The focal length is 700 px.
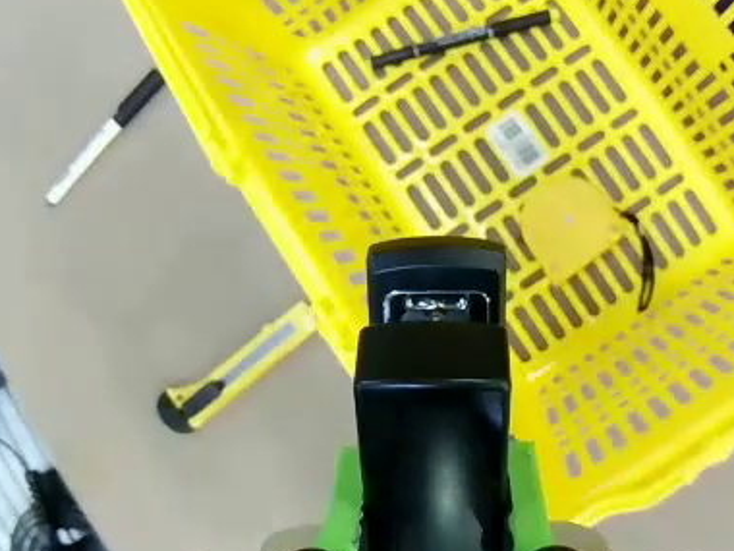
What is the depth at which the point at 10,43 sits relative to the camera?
0.540 meters

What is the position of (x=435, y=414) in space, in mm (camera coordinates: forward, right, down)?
(113, 11, 23)

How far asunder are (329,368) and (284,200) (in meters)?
0.204

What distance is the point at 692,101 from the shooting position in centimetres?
38.5

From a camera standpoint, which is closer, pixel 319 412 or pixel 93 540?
pixel 319 412

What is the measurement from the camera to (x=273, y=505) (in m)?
0.498

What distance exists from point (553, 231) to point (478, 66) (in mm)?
126

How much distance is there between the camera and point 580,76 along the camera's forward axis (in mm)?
445

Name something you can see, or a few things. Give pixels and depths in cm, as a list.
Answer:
- slim black pen (462, 37): 44.8 cm
- stapler (431, 428): 11.4 cm
- round yellow tape measure (566, 219): 42.6 cm

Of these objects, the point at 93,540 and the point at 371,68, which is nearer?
the point at 371,68

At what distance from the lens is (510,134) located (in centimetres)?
45.2

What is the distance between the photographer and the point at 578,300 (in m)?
0.447

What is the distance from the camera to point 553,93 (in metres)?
0.447

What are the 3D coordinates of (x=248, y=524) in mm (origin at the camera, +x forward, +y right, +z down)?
(503, -92, 187)

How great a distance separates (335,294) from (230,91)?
0.382ft

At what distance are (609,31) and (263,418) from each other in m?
0.363

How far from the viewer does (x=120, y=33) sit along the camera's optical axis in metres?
0.516

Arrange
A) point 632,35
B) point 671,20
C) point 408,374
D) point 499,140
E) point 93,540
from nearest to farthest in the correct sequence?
point 408,374 → point 671,20 → point 632,35 → point 499,140 → point 93,540
